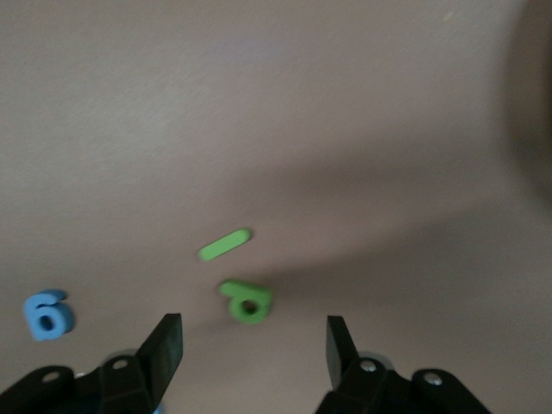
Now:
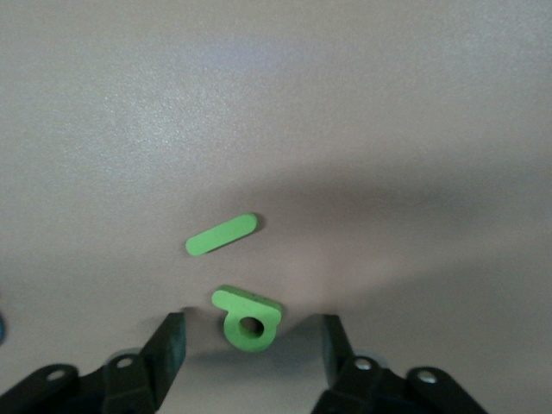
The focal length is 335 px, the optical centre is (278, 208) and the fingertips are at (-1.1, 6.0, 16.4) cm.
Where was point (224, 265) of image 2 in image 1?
[227, 265]
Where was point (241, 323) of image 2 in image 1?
[242, 304]
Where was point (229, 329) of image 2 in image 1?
[234, 309]
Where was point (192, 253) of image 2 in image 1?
[203, 259]
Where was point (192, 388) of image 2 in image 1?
[205, 357]
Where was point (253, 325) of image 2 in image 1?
[252, 305]
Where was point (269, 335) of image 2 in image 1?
[264, 311]
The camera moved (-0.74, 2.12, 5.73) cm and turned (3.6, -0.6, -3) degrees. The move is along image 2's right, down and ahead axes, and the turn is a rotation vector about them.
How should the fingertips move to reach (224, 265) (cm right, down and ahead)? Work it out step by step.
Same point in image 1: (227, 265)
Lens distortion: small
With the camera's turn undone = (227, 265) rotated by (-3.6, 0.6, 3) degrees = (226, 284)
Shift in y = 284 - 265 = 19 px
Pixels from centre = 284 - 208 = 76 px
Depth = (focal length * move down - pixels from centre * move ahead) / shift = (335 * 2.12 - 76 * 5.73) / 19 = (710.2 - 435.48) / 19 = 274.72 / 19 = 14.5 cm
Right of the camera = (x - centre x) * depth / focal length = (224 - 278) * 14.5 / 335 = -2.3 cm
Down from the camera = (y - centre y) * depth / focal length = (265 - 208) * 14.5 / 335 = 2.5 cm
From the fingertips = (right, down, depth) - fingertips = (-2.3, 2.5, 14.5) - (-1.1, 6.0, 16.4) = (-1.2, -3.5, -1.9) cm
Is that point where the fingertips would close? no
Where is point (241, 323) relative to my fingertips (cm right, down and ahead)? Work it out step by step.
Same point in image 1: (242, 304)
Lens distortion: small
With the camera's turn undone = (242, 304) rotated by (-3.6, 0.6, 3) degrees = (239, 325)
Shift in x = 239 - 241 = -2 px, too small to triangulate
Depth by eye ~ 15.4 cm
Right of the camera = (x - centre x) * depth / focal length = (241 - 278) * 15.4 / 335 = -1.7 cm
Down from the camera = (y - centre y) * depth / focal length = (323 - 208) * 15.4 / 335 = 5.3 cm
From the fingertips = (right, down, depth) - fingertips = (-1.7, 5.3, 15.4) - (-1.1, 6.0, 16.4) = (-0.6, -0.7, -1.0) cm
Is that point where the fingertips would close? yes
